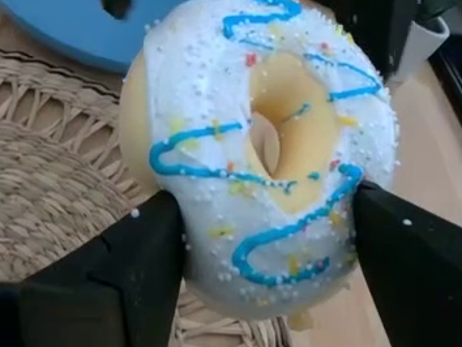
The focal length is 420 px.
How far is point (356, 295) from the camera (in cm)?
27.5
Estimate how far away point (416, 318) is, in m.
0.076
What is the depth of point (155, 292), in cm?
7.5
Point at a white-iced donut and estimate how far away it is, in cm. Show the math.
Location: (246, 54)
Edge pixels: (191, 1), (339, 286)
Size in pixels = sqrt((339 - 191)^2 + (286 - 1)^2) = 321 px
Actual size ≈ 7.8 cm
Depth = focal length * actual size / size in pixels = 420 * 7.8 / 321 = 10.2 cm
